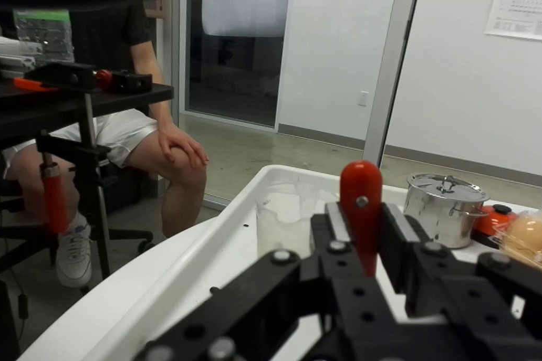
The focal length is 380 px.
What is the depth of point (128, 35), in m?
1.209
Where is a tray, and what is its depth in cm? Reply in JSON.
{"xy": [222, 253], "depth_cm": 40.6}
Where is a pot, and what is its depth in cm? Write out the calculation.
Location: (444, 200)
Opposite edges: (407, 193), (474, 221)
Span in the image = sqrt((474 - 407)^2 + (221 - 193)^2) = 73 px
Actual span ≈ 8.4 cm
Depth = focal length * actual span / span in the image = 380 * 8.4 / 73 = 43.7 cm
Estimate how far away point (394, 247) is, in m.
0.147
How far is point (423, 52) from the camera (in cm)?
272.7
